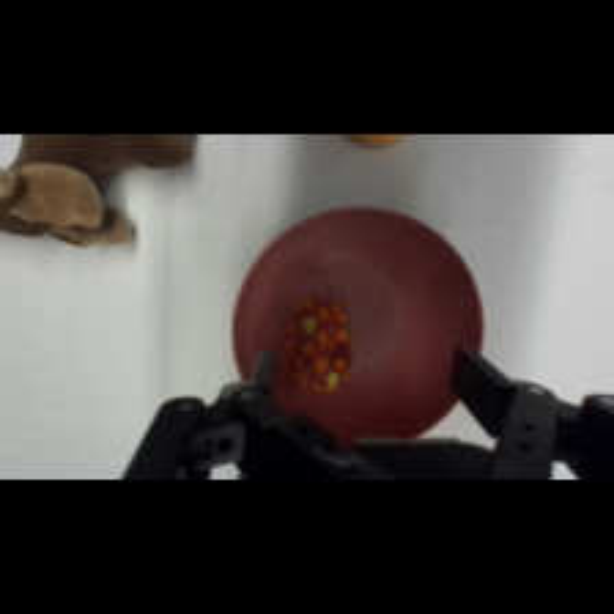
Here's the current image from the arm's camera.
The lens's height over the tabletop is 288 mm.
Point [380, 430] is 39 mm above the tabletop.
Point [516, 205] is 0 mm above the tabletop.
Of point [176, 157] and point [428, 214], point [428, 214] is lower.
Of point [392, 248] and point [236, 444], point [236, 444] is higher.
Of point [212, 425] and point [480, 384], point [480, 384] is lower.
